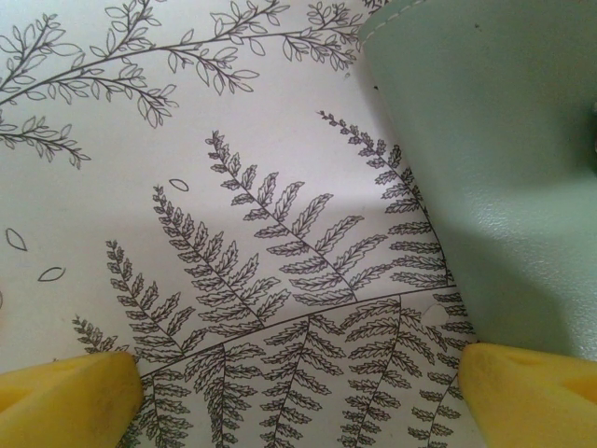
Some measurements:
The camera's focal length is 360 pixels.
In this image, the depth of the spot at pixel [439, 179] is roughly 0.085 metres.
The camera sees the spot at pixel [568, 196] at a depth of 0.080 metres.
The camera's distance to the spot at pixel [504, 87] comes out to 0.081 metres.
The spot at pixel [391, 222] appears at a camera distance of 0.095 metres.
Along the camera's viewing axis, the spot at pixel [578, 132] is 0.080 metres out.
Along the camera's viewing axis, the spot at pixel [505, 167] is 0.082 metres out.
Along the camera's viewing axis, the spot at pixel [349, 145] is 0.095 metres out.
